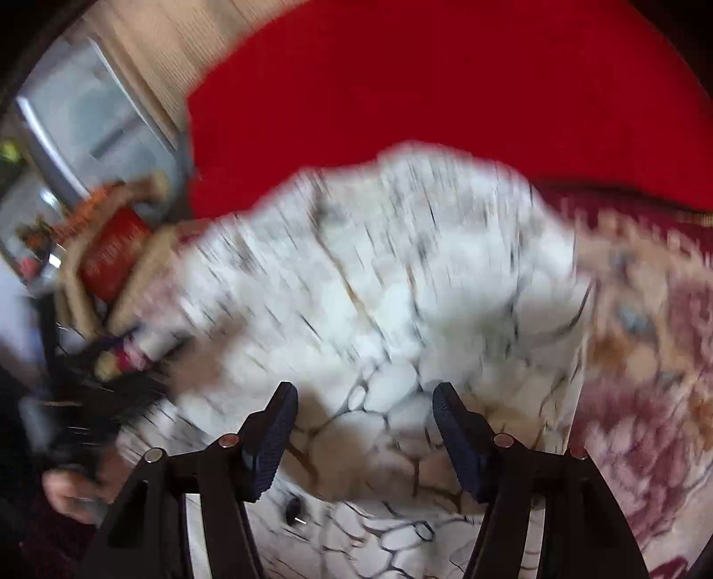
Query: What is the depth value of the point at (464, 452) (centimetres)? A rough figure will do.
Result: Around 8 centimetres
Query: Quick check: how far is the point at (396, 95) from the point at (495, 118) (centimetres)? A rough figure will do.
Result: Around 16 centimetres
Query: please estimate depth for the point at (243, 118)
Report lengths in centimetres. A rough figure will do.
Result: Around 49 centimetres
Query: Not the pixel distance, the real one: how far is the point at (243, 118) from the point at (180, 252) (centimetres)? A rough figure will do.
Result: Around 37 centimetres
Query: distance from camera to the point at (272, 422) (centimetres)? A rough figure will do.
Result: Around 9 centimetres
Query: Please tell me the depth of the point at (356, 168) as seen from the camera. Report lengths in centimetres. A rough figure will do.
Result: Around 40 centimetres
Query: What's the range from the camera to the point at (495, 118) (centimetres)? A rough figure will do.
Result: Around 27 centimetres
